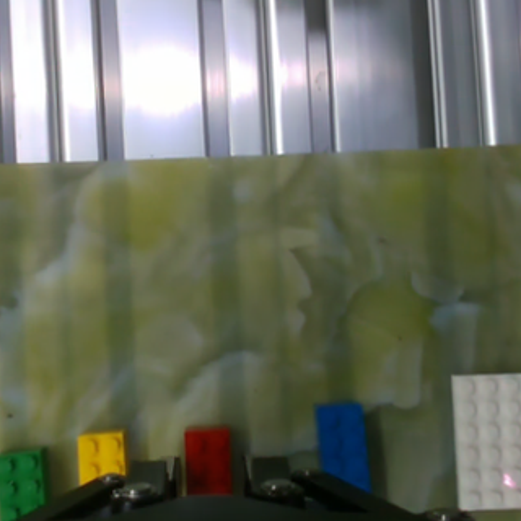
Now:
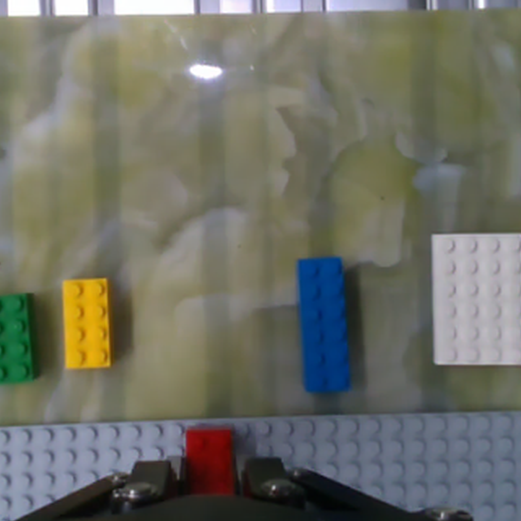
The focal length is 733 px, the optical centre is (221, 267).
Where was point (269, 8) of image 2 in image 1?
[279, 150]
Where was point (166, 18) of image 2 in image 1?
[177, 162]
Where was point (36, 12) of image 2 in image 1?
[46, 159]
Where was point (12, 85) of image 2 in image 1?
[22, 233]
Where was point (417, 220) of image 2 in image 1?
[436, 360]
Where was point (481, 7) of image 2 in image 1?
[491, 144]
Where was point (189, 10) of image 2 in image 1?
[199, 154]
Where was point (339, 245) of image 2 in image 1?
[358, 388]
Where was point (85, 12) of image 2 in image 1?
[95, 158]
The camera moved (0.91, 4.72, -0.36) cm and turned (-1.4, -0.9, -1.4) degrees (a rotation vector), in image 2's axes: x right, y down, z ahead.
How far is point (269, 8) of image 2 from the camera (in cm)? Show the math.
Match in image 1: (279, 150)
Lens distortion: small
Corrected for the turn = (279, 150) rotated by (1.4, 0.9, 1.4) degrees = (294, 133)
Shift in y = 133 − 8 = 125 px
Pixels from centre = 133 − 267 = -134 px
Depth = (focal length × move down − pixels from centre × move ahead) ÷ shift = (733 × 4.72 − (-134) × (-0.36)) ÷ 125 = (3459.76 − 48.24) ÷ 125 = 3411.52 ÷ 125 = 27.3 cm
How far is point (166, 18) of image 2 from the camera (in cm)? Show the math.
Match in image 1: (177, 162)
Lens distortion: small
Corrected for the turn = (177, 162) rotated by (1.4, 0.9, 1.4) degrees = (191, 143)
Shift in y = 143 − 18 = 125 px
Pixels from centre = 143 − 267 = -124 px
Depth = (focal length × move down − pixels from centre × move ahead) ÷ shift = (733 × 4.72 − (-124) × (-0.36)) ÷ 125 = (3459.76 − 44.64) ÷ 125 = 3415.12 ÷ 125 = 27.3 cm
